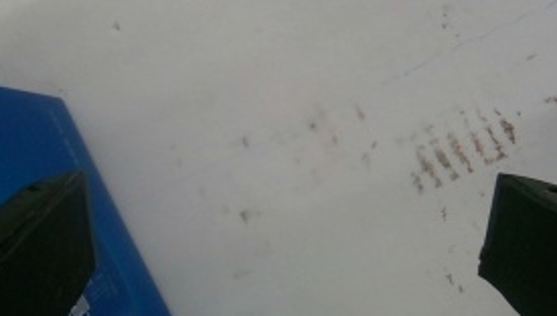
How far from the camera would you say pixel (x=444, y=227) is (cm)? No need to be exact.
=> 30 cm
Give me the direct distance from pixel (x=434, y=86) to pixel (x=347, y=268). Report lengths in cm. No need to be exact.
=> 13 cm
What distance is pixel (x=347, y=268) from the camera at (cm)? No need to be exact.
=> 30 cm
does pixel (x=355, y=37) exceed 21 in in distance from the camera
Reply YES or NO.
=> NO
